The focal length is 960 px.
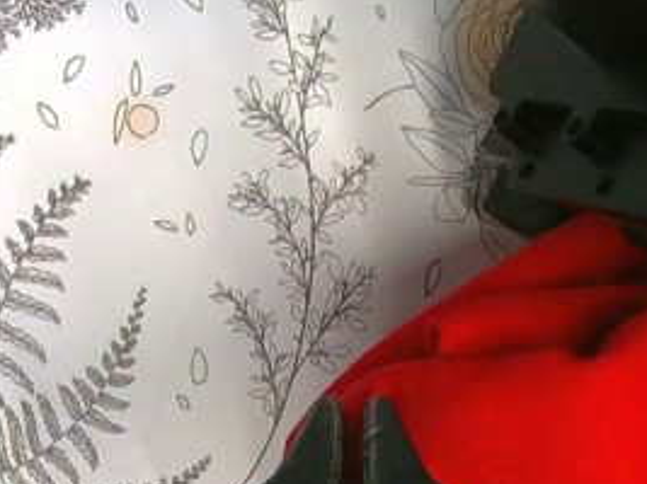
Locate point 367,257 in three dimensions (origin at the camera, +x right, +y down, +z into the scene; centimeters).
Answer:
(1.0, 0.4, 22.6)

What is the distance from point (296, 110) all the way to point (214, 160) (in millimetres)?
22

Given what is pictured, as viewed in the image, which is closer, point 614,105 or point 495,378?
point 614,105

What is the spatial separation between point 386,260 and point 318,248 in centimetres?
1.6

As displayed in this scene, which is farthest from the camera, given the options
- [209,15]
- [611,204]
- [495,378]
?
[209,15]

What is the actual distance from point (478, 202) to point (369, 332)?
0.132 feet

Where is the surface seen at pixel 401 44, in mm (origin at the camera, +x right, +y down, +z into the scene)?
(18, -45, 223)

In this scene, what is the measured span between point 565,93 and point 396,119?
0.211 ft

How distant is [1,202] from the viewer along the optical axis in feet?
0.733

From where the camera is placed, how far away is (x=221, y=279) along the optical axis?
0.739 ft

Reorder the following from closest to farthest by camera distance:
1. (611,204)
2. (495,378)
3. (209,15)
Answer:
(611,204) < (495,378) < (209,15)

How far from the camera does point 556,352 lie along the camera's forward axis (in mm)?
189

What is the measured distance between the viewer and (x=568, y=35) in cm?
15.5

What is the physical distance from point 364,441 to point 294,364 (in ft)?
0.340

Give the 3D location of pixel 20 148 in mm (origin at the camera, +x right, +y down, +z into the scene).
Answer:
(-69, -21, 223)

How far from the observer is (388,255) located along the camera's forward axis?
226mm

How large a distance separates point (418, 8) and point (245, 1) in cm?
4.0

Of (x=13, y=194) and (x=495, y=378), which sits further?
(x=13, y=194)

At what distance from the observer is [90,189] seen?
0.733 ft

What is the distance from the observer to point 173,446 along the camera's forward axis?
227 mm

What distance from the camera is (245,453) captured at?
8.97 inches

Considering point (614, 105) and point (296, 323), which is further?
point (296, 323)

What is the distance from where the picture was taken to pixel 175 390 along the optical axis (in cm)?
22.6
